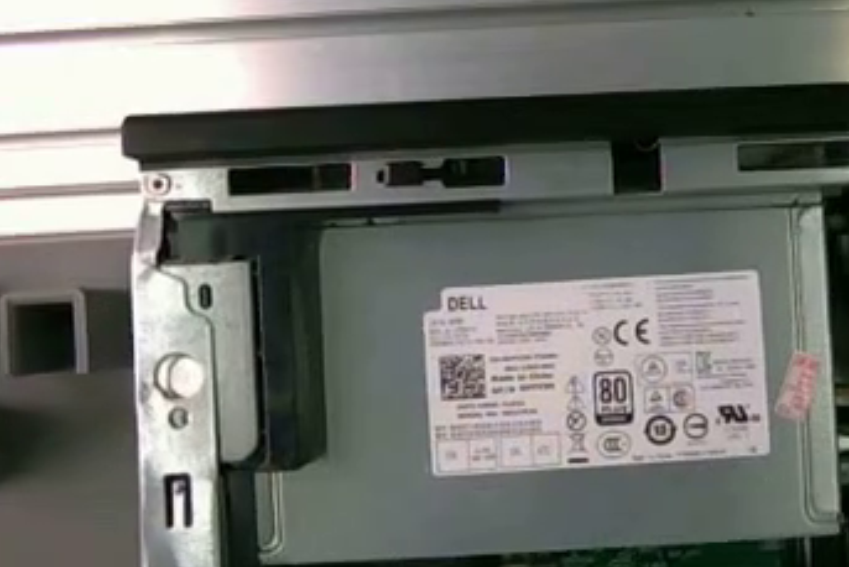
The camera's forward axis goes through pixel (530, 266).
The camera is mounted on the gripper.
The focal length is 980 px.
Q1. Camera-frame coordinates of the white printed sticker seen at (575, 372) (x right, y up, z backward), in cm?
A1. [1.0, -2.4, -22.2]

